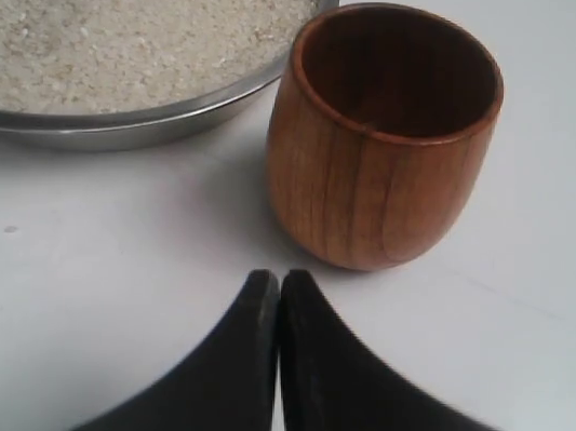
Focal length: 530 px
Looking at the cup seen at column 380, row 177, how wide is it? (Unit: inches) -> Around 2.7 inches
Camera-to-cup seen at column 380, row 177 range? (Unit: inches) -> Around 6.1 inches
